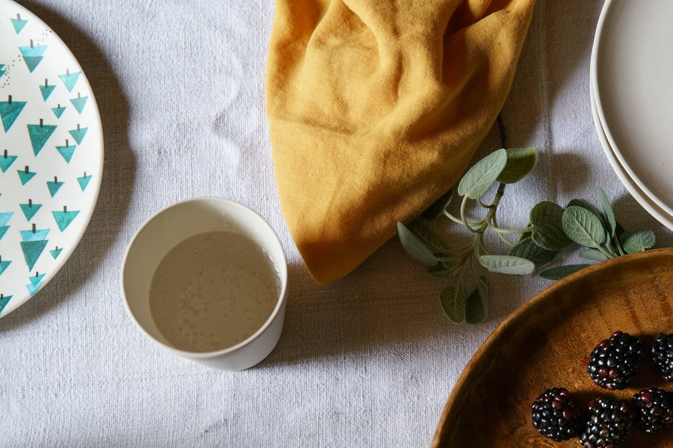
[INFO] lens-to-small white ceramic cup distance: 46.7cm.
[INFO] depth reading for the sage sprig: 49.1cm.
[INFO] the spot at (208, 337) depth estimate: 47.4cm.
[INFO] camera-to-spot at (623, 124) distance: 48.6cm.
